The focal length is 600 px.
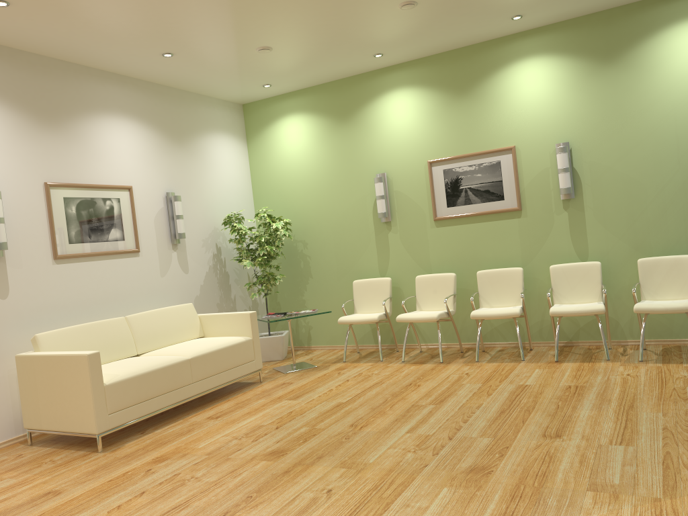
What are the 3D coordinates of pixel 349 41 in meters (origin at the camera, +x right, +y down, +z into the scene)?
(0.05, -2.18, 5.99)

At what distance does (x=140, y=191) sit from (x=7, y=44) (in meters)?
1.81

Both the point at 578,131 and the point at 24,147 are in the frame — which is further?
the point at 578,131

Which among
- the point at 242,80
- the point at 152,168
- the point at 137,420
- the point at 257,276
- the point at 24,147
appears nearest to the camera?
the point at 137,420

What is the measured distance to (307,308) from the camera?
716cm

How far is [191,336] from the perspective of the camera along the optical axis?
20.4 feet

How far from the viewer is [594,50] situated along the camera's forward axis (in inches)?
235

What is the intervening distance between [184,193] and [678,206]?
521cm

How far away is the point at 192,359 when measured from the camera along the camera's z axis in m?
5.32

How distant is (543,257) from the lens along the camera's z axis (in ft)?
20.8

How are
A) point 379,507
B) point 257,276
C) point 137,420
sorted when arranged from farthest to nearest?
1. point 257,276
2. point 137,420
3. point 379,507

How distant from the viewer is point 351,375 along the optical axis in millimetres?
6052

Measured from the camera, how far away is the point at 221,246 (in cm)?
741

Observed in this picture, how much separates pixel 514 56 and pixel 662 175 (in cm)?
193

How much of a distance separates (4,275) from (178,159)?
2.48 metres

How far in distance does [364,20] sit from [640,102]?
2.81 metres

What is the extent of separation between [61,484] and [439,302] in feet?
13.6

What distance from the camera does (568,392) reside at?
4.61 meters

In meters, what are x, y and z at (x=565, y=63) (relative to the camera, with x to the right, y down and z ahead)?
(2.27, -1.99, 6.11)

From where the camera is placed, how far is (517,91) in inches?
250

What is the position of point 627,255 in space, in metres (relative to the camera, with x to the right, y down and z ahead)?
(2.84, -0.02, 5.97)

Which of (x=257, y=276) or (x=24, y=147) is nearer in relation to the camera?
(x=24, y=147)

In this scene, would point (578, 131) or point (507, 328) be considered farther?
point (507, 328)
